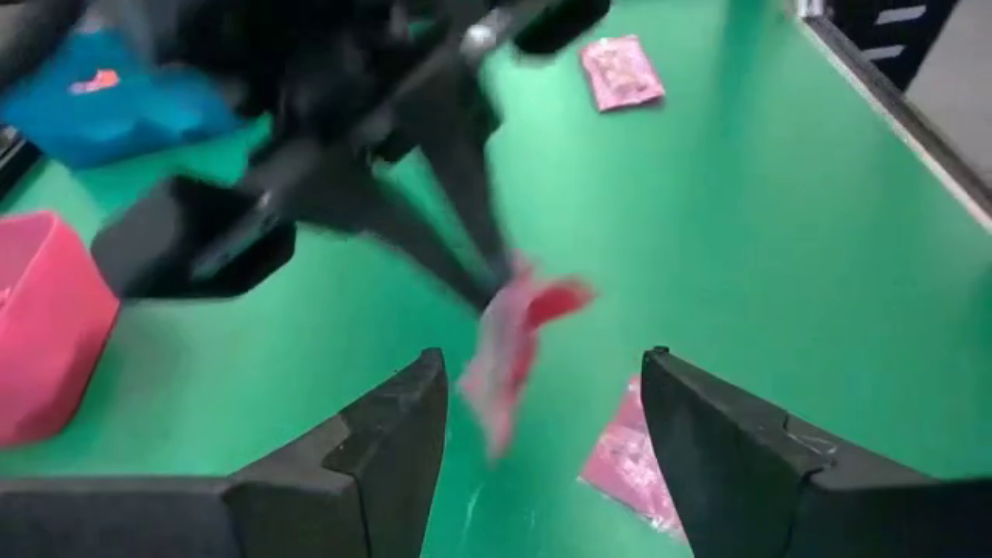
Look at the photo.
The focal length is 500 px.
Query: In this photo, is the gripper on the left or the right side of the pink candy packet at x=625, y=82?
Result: Left
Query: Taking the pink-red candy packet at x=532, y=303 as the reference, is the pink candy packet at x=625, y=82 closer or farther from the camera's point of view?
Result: Farther
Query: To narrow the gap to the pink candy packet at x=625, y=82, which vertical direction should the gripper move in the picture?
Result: Up
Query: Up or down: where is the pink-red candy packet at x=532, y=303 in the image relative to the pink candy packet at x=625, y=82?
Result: Down
